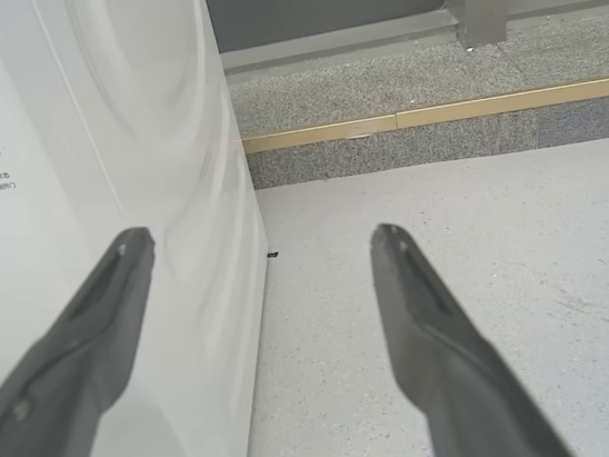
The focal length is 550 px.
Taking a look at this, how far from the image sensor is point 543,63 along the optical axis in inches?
39.72

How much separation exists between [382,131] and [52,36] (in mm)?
757

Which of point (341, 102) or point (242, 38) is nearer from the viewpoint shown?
point (341, 102)

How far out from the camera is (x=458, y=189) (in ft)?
3.140

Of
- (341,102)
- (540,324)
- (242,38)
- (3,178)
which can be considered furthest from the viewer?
(242,38)

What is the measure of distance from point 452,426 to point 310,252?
0.804 m

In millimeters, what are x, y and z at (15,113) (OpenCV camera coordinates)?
(-149, -58, 265)

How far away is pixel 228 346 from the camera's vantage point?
59.5 centimetres

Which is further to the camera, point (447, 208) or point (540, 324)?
point (447, 208)

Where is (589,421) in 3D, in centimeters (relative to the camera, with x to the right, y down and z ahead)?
(29.2, 19.7, 60.9)

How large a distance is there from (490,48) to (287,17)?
1.415ft

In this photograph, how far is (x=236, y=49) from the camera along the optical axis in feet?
3.954

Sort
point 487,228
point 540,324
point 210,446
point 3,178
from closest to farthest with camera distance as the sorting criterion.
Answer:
point 3,178, point 210,446, point 540,324, point 487,228

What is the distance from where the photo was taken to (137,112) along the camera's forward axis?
408mm

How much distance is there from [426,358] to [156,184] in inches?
14.80

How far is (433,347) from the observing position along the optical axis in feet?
0.288

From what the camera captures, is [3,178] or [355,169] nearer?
[3,178]

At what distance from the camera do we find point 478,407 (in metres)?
0.080

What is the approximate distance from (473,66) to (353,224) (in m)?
0.411

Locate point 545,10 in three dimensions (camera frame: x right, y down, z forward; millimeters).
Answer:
(509, -462, 1148)

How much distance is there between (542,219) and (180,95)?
605 millimetres

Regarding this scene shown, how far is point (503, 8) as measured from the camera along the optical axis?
1.073 meters

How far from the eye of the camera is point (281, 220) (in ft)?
3.165
